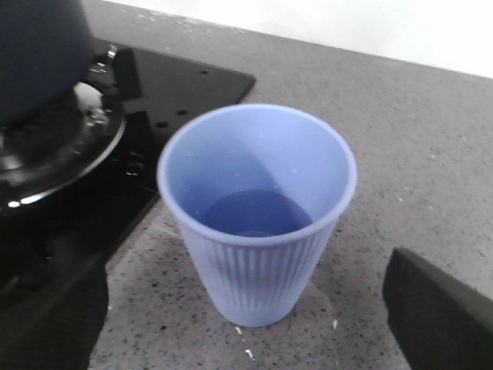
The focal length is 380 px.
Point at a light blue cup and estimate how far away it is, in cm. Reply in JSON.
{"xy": [278, 152], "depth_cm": 20.3}
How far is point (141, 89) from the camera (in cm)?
34.1
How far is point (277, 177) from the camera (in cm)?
21.3
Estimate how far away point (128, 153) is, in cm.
30.8
